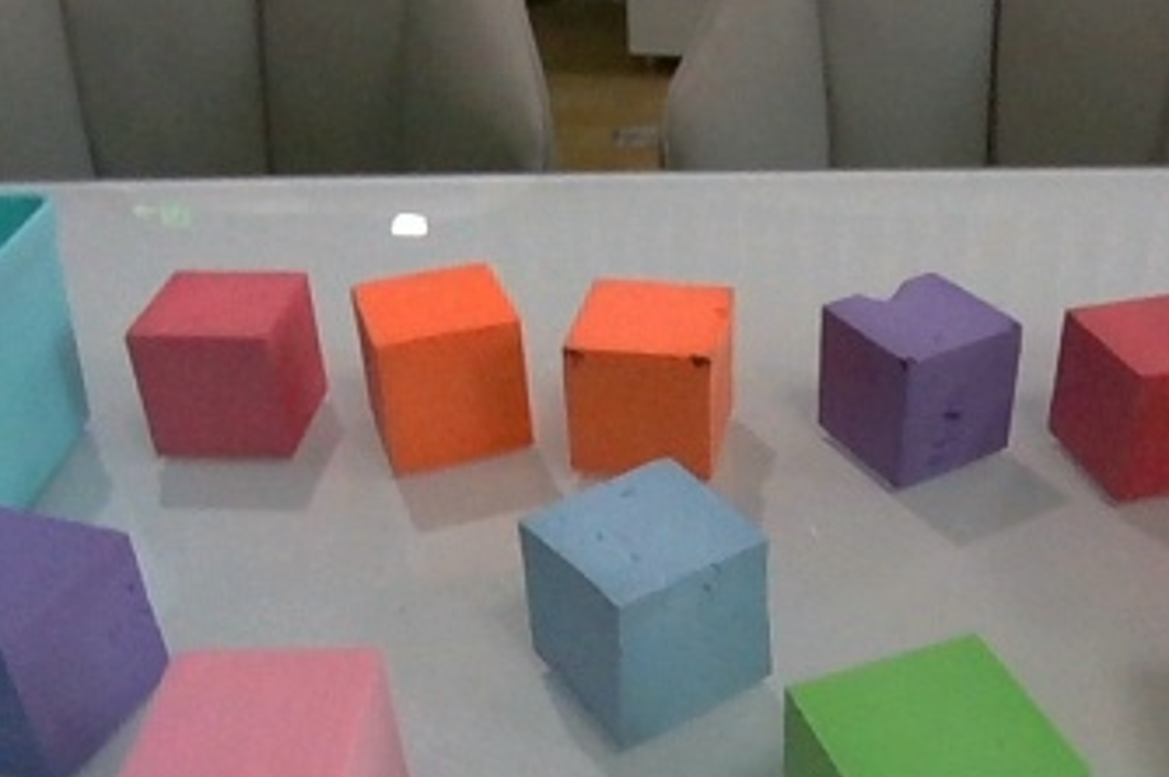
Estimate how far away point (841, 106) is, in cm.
99.9
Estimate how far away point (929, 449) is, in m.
0.57
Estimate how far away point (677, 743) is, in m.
0.45
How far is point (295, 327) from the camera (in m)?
0.57
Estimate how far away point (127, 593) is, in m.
0.45
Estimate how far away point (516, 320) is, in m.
0.56
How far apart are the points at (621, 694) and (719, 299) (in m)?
0.20
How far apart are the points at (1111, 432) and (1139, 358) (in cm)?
4.1
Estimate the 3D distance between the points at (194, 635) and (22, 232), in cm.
17.9
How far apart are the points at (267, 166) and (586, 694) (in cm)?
71.0
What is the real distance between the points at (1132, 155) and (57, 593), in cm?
79.6
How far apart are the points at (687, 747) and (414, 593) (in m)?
0.14
